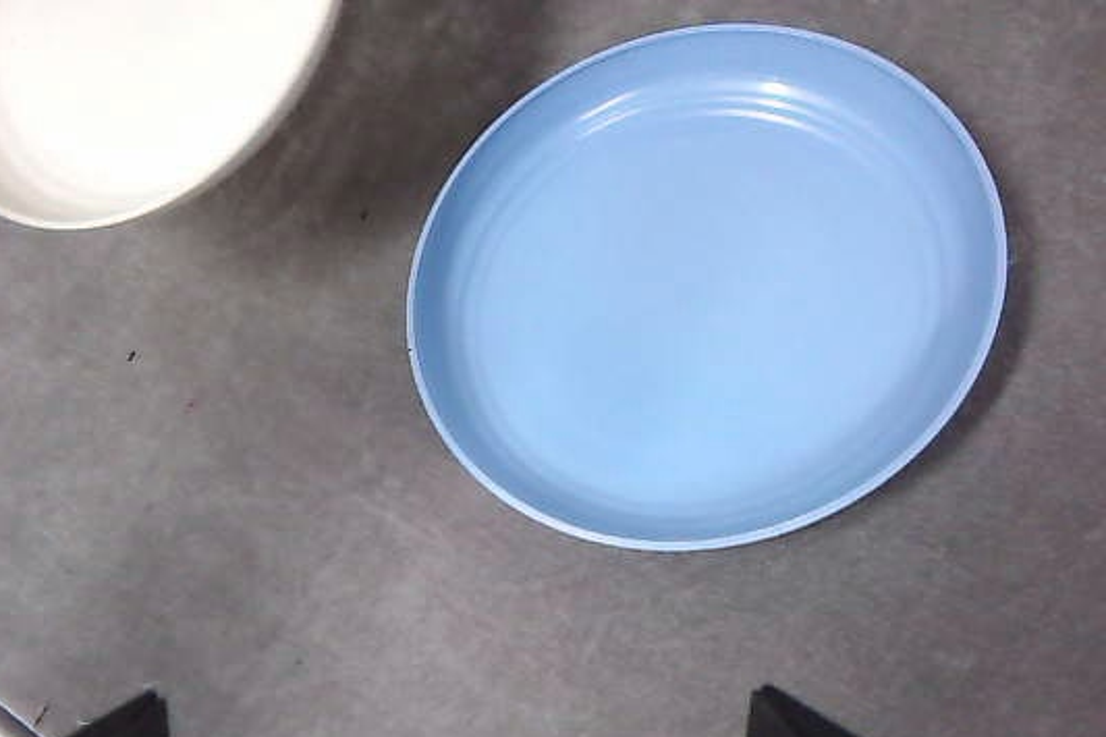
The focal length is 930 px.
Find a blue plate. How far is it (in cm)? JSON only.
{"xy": [708, 281], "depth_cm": 34.0}
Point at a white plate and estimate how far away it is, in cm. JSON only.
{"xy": [100, 94], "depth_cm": 38.4}
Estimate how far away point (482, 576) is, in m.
0.339
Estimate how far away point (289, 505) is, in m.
0.371
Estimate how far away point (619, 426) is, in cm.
33.5
